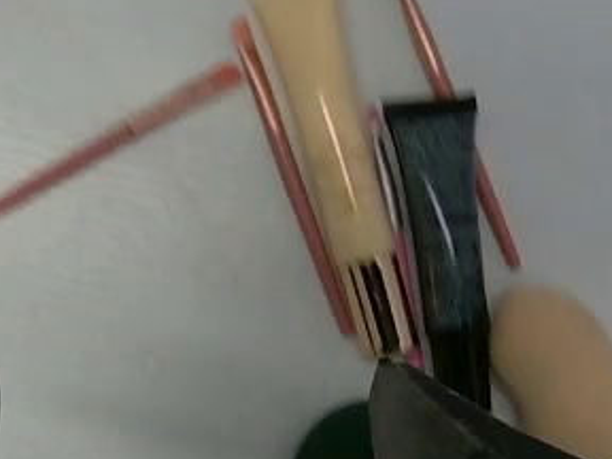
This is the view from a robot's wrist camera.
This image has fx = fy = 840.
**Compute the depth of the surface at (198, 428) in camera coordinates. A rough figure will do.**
25 centimeters

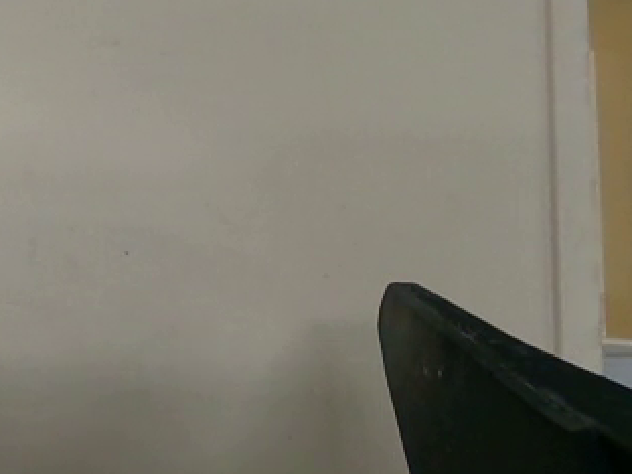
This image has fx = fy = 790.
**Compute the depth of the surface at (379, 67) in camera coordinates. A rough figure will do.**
20 centimeters

